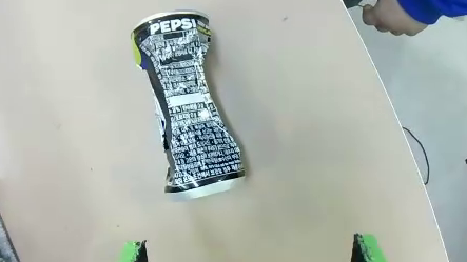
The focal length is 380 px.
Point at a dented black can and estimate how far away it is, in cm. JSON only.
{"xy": [188, 118], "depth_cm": 21.8}
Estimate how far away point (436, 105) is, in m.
1.16
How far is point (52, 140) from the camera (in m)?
0.26
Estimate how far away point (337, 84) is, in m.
0.26
